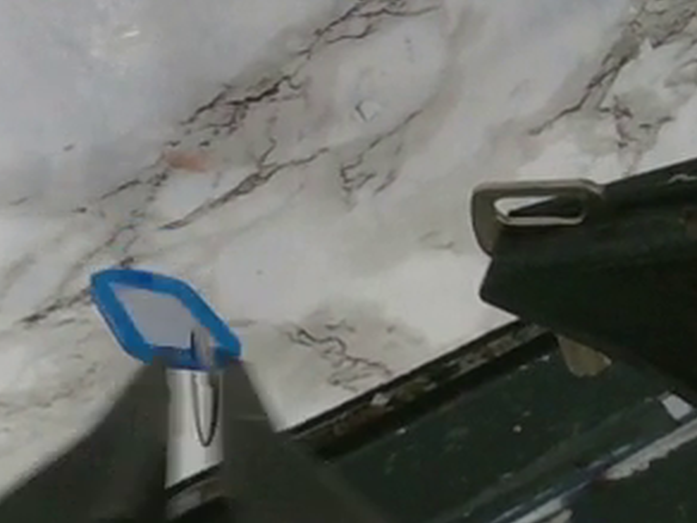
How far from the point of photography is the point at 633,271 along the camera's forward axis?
152mm

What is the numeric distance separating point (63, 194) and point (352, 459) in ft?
0.430

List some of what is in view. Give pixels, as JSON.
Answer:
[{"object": "thin silver ring", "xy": [201, 407]}]

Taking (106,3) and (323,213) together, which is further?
(323,213)

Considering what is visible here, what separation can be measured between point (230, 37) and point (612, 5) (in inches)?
4.64

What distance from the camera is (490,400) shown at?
1.033ft

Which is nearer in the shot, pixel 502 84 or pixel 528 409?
pixel 502 84

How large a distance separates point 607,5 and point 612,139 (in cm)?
4.2

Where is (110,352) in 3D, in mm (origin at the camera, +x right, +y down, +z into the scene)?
(-61, 23, 235)

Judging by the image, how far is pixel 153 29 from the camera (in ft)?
0.685

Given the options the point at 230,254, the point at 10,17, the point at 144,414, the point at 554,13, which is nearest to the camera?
the point at 144,414

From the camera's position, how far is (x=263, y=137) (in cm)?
23.4

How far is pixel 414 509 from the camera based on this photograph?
31.7cm

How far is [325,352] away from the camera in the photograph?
0.271m

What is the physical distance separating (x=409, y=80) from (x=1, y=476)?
0.148 meters

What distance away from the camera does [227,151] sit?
23.0 cm

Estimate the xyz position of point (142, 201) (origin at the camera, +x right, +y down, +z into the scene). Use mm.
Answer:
(-50, -15, 223)

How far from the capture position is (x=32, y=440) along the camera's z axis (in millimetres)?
233
